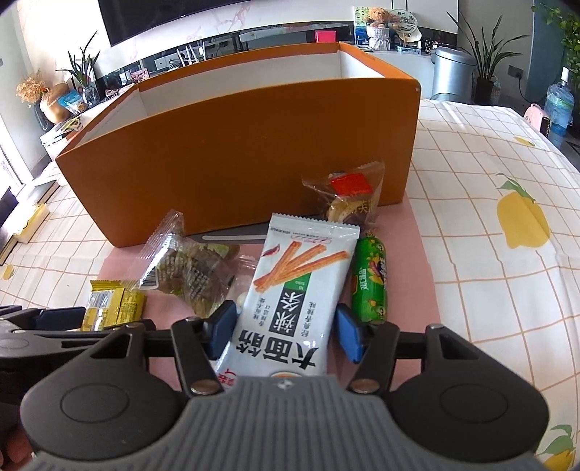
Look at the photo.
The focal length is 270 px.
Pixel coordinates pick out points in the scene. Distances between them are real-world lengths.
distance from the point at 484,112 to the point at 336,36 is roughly 147.9 centimeters
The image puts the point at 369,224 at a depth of 19.8 centimeters.
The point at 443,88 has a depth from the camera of 114.5 centimeters.
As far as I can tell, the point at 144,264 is 17.2 centimeters from the camera.
